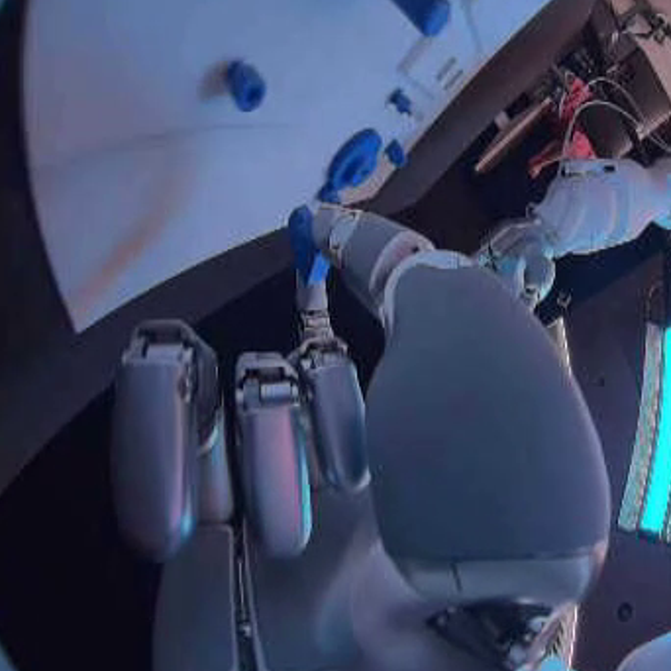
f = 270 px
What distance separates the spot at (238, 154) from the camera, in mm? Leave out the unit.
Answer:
140
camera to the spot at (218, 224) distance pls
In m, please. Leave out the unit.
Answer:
0.19
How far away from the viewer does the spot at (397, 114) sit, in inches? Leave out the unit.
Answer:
9
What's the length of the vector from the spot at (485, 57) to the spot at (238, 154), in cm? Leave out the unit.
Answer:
28
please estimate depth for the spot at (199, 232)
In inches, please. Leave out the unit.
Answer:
7
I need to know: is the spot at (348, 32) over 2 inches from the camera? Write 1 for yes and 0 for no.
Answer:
1
